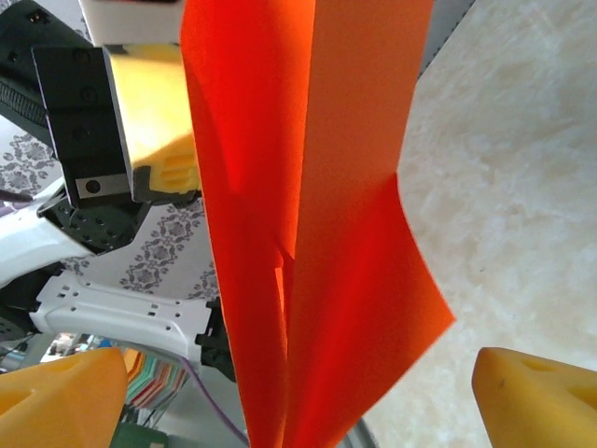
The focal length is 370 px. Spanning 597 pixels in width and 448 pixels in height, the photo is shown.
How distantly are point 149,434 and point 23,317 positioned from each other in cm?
45.0

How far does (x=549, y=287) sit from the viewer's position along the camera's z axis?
29.7 cm

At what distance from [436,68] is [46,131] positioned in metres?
0.61

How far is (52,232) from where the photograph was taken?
0.29 metres

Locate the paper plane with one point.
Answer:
[307,187]

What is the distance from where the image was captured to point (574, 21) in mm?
428

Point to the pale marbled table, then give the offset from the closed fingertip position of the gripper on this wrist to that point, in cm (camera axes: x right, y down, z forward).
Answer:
(522, 187), offset (22.7, -7.7, 27.6)

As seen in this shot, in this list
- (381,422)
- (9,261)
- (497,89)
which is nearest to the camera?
(9,261)

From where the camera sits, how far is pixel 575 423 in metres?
0.06

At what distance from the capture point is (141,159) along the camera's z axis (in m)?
0.11

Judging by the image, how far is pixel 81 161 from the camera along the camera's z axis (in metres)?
0.16

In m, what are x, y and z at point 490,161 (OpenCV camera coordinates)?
(0.223, -0.078, 0.424)

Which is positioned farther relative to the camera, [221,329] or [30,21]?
[221,329]

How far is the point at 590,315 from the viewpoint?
26.5cm

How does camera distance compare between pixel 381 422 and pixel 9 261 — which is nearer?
pixel 9 261

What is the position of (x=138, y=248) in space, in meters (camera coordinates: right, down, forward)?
(-0.316, 0.041, 0.721)

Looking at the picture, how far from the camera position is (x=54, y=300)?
0.41 meters

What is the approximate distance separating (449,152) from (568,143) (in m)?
0.15

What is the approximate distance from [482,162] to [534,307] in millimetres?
196
